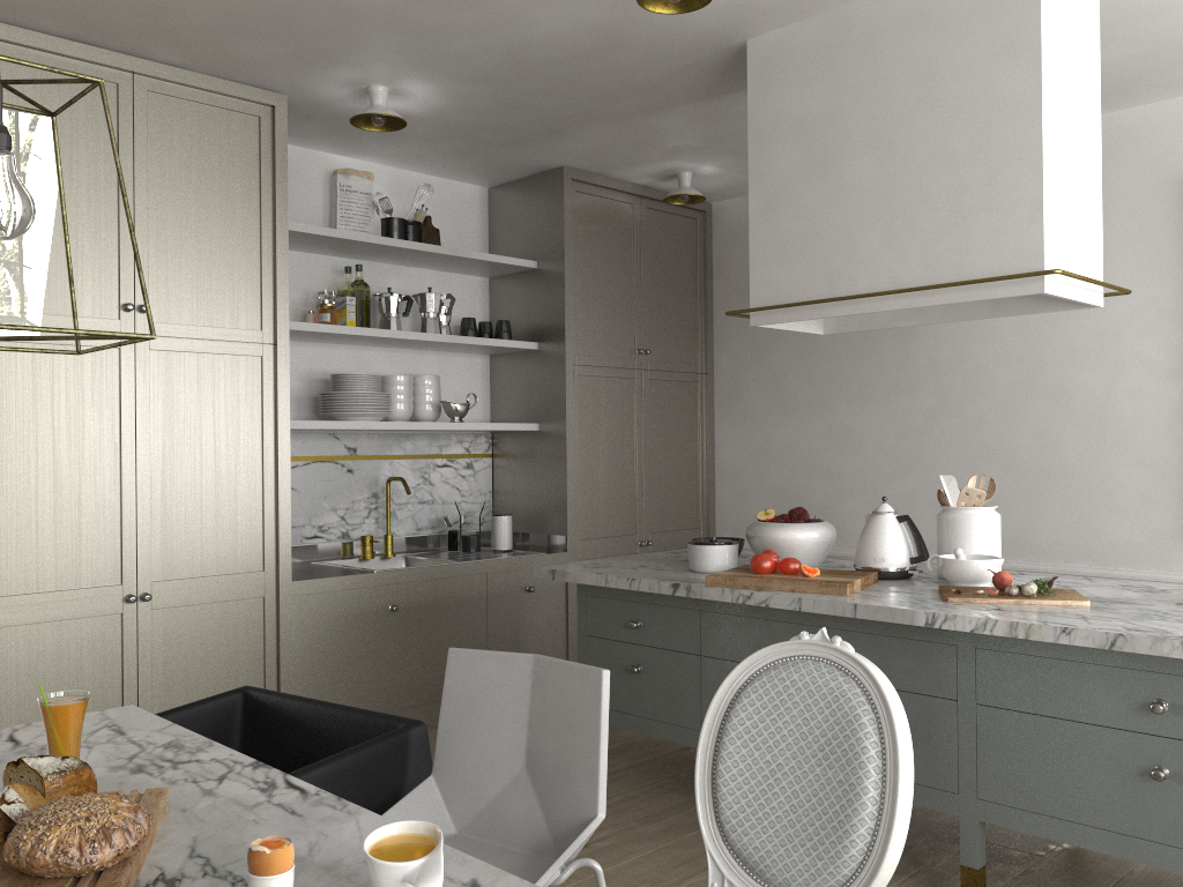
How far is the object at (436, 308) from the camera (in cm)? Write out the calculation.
Edges: (431, 287), (431, 332)
True span ≈ 19.1 cm
Apparent span = 332 - 287 = 45 px
Focal length ≈ 1020 px
Distance from the camera = focal length * true span / apparent span = 1020 * 19.1 / 45 = 432.9 cm
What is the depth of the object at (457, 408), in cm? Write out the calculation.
Edges: (442, 409), (478, 400)
True span ≈ 16.2 cm
Apparent span = sqrt((478 - 442)^2 + (409 - 400)^2) = 37 px
Distance from the camera = focal length * true span / apparent span = 1020 * 16.2 / 37 = 446.6 cm
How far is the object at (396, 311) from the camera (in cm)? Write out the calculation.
Edges: (390, 287), (390, 329)
True span ≈ 18.0 cm
Apparent span = 329 - 287 = 42 px
Distance from the camera = focal length * true span / apparent span = 1020 * 18.0 / 42 = 437.1 cm
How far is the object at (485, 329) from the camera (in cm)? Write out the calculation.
Edges: (460, 326), (511, 329)
True span ≈ 23.5 cm
Apparent span = sqrt((511 - 460)^2 + (329 - 326)^2) = 51 px
Distance from the camera = focal length * true span / apparent span = 1020 * 23.5 / 51 = 470.0 cm
